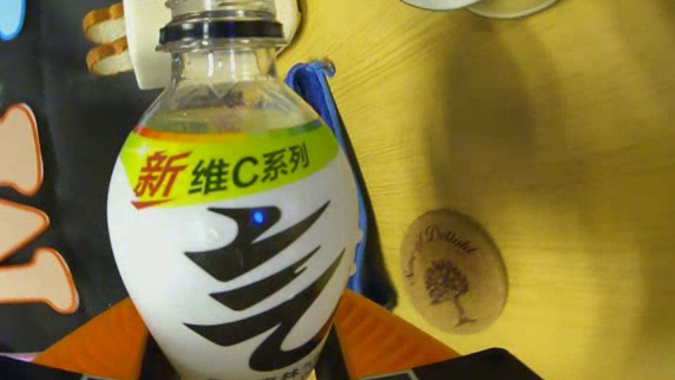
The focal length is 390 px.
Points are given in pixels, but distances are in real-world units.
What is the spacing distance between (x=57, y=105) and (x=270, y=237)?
528 millimetres

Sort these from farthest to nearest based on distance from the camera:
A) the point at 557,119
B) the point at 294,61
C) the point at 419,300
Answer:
1. the point at 294,61
2. the point at 419,300
3. the point at 557,119

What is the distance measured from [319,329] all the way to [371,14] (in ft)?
0.777

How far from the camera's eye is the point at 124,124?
1.525ft

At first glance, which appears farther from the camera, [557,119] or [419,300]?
[419,300]

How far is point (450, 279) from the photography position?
0.773 ft

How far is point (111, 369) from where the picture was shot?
0.075 meters

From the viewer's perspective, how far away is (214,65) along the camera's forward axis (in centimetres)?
8.2

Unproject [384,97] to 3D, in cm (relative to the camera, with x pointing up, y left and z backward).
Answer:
(7.3, -3.5, -26.2)

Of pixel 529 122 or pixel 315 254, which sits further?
pixel 529 122

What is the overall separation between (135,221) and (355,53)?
24.9cm

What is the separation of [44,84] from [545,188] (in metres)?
0.596

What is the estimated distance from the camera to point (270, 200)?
0.235 feet

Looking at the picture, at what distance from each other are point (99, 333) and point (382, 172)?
230 millimetres

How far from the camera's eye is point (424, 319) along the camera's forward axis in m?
0.269

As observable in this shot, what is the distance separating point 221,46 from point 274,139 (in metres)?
0.032

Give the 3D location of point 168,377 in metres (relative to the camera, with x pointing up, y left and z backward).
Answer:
(-0.069, 0.046, -0.096)

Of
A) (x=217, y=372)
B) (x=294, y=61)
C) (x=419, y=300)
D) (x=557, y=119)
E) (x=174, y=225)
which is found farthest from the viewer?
(x=294, y=61)

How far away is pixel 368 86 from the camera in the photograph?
275 millimetres

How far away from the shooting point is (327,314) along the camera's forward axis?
9.7 cm

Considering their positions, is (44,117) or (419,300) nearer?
(419,300)

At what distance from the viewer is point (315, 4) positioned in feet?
0.978

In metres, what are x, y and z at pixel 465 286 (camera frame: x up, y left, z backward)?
(-0.071, -0.083, -0.225)
